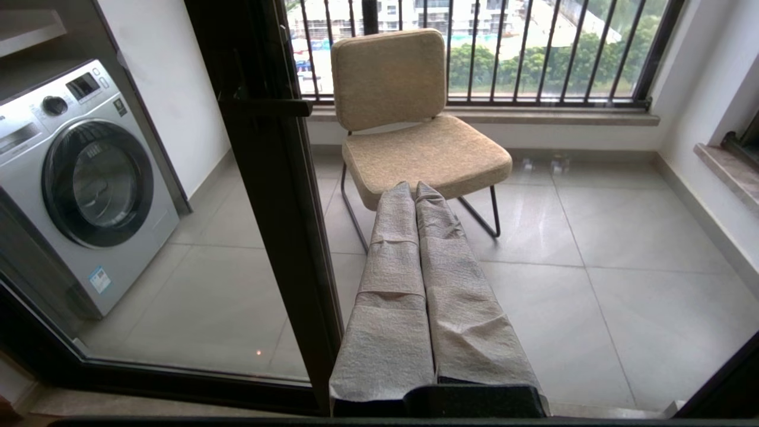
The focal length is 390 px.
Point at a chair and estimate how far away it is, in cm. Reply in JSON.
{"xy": [415, 131], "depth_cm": 170.2}
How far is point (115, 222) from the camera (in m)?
1.303
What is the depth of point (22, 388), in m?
1.203
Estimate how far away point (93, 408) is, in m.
1.176
